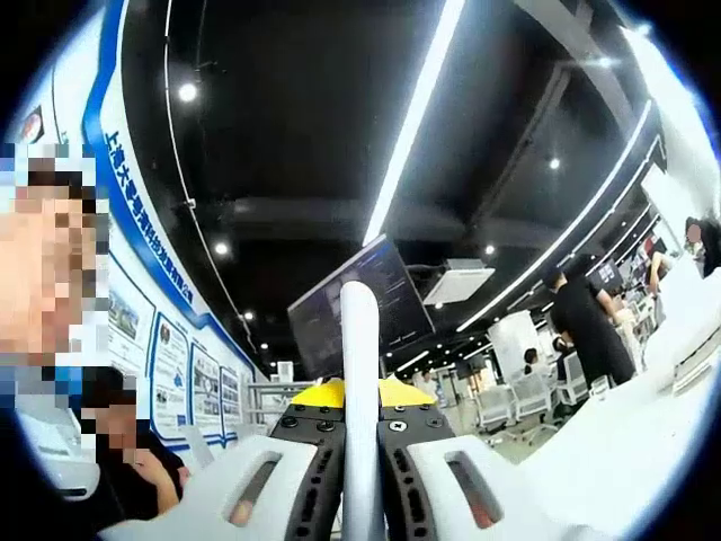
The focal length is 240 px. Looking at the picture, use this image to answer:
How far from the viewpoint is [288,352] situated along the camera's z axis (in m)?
5.078

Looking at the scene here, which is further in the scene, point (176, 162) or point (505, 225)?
point (505, 225)

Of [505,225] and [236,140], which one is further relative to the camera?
[505,225]

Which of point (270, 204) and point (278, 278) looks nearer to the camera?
point (270, 204)

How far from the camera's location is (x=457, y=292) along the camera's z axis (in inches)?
134.17

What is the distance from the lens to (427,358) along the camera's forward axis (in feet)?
17.177

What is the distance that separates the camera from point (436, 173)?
2.190 meters

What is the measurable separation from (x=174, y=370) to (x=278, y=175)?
2096mm

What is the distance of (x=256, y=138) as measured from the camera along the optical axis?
1.681m

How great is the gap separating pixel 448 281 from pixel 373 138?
2.087m

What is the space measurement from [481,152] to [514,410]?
3147mm

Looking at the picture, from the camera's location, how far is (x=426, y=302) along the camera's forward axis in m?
3.512

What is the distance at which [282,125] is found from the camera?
164.9 cm

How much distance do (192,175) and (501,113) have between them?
10.115 ft

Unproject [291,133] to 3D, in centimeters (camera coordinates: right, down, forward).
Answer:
(-60.1, -121.3, 173.0)

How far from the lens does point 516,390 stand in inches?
90.99

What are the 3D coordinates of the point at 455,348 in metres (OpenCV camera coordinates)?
(2.273, 1.794, 5.192)

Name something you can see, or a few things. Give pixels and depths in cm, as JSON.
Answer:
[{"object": "hanging monitor", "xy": [397, 300], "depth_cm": 71.0}, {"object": "dark ceiling", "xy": [338, 134], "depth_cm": 181.7}]
